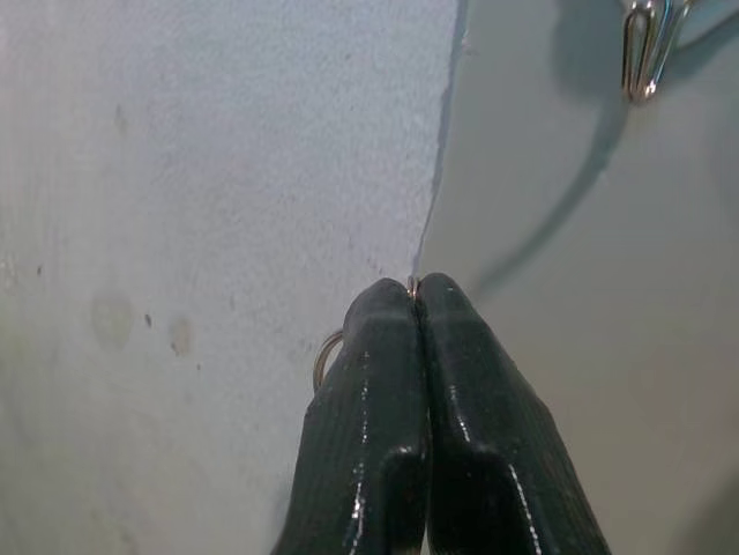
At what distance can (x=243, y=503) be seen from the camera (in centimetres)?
21.0

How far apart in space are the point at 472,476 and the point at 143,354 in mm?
237

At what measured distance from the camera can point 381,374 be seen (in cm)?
6.5

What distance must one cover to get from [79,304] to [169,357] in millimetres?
106

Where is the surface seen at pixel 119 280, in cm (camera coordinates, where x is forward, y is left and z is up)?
(25.7, 13.7, -0.5)

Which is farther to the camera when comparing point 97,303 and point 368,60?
point 97,303

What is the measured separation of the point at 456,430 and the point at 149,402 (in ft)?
0.801

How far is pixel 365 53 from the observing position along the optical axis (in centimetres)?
14.0

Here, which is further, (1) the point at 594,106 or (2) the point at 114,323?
(2) the point at 114,323

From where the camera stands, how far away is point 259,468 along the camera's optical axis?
19.9 cm

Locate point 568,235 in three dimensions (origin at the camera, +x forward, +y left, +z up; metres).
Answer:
(0.109, -0.046, 0.009)

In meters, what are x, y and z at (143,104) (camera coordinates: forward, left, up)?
(0.212, 0.102, 0.076)

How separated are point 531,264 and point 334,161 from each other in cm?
7.2

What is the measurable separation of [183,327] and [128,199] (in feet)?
0.237

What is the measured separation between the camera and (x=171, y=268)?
0.222m

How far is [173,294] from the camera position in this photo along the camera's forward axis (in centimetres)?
22.5

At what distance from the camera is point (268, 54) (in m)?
0.163

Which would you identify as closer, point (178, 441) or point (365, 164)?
point (365, 164)

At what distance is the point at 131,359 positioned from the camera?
0.863ft

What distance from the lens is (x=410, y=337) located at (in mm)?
73

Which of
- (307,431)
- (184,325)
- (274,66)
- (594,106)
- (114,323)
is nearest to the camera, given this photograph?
(307,431)

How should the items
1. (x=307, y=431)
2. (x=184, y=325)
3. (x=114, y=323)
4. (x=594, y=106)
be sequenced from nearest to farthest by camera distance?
(x=307, y=431) < (x=594, y=106) < (x=184, y=325) < (x=114, y=323)

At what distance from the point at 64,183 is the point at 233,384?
0.600ft
